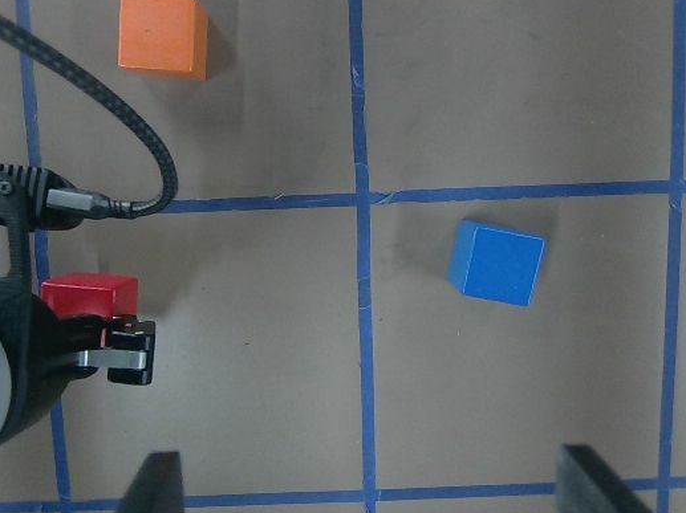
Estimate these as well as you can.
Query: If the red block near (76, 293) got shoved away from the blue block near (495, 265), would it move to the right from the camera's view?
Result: No
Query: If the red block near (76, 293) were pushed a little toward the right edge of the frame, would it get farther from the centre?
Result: No
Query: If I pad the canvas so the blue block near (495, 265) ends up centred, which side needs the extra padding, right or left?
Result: Right
